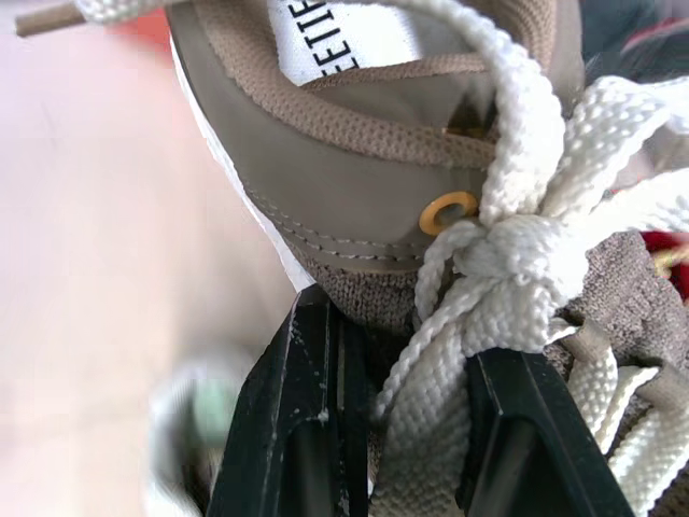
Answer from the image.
> Camera distance of the point at [159, 313]?
I'd estimate 227 mm.
> Camera distance of the point at [522, 77]?
I'd estimate 61 mm.
> Camera distance of the point at [391, 488]?
I'd estimate 67 mm.
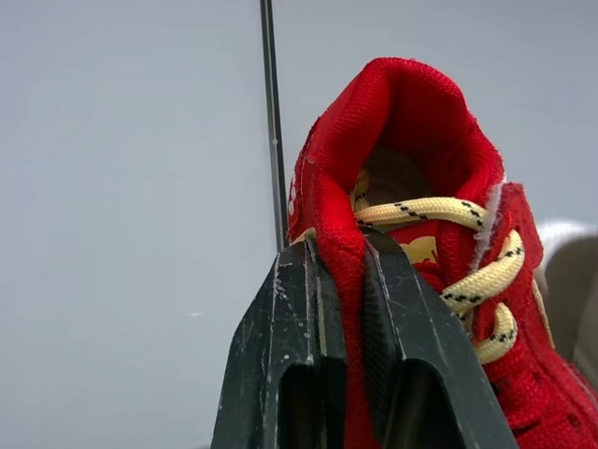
> Camera distance of the point at [379, 98]?
I'd estimate 85 mm.
> Camera distance of the point at [408, 250]?
I'd estimate 97 mm.
> Camera distance of the point at [476, 224]?
I'd estimate 84 mm.
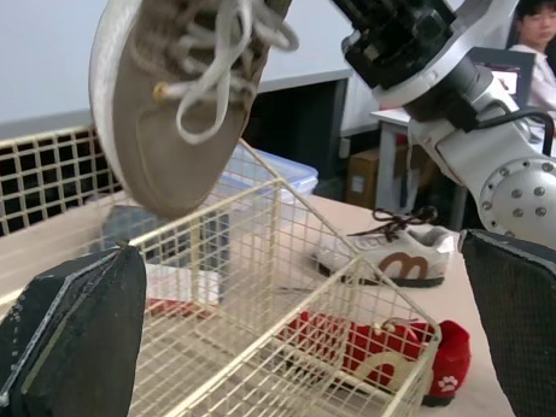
> Camera distance of the point at [264, 341]?
I'd estimate 227 mm.
> Camera distance of the point at [357, 221]?
I'd estimate 727 mm.
> Camera distance of the point at [144, 82]?
I'd estimate 209 mm.
